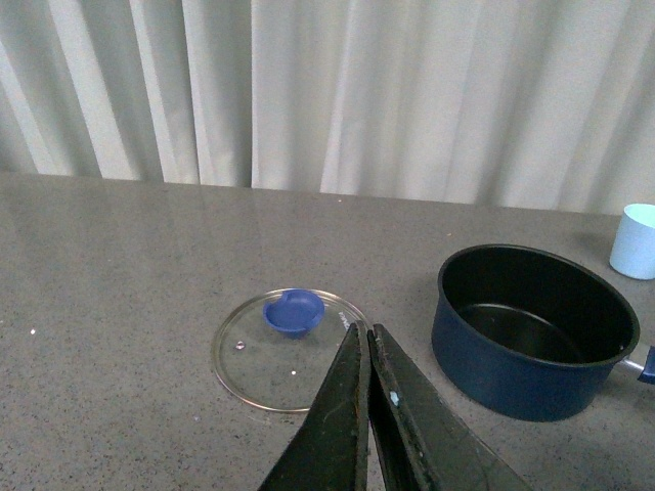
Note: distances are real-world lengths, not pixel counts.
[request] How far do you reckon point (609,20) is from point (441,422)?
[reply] Between point (609,20) and point (441,422), the distance is 694 millimeters.
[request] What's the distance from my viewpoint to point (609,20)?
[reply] The range from the camera to point (609,20) is 549 millimeters.
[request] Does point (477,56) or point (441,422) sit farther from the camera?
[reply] Comparing point (477,56) with point (441,422), the object at greater depth is point (477,56).
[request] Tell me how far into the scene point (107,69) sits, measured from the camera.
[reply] Measured from the camera, point (107,69) is 676 millimeters away.
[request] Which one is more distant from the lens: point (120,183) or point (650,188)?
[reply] Measured from the camera, the farther of point (120,183) and point (650,188) is point (120,183).
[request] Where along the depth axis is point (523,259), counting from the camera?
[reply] The camera sees point (523,259) at a depth of 440 millimeters.
